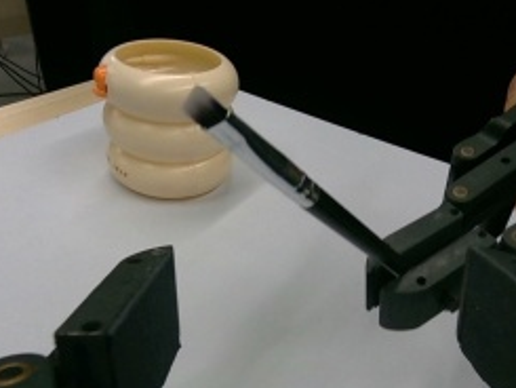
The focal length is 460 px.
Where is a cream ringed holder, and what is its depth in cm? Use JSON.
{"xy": [167, 119], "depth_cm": 32.2}
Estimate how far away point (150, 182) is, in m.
0.352
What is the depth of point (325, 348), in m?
0.275
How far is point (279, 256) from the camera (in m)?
0.336
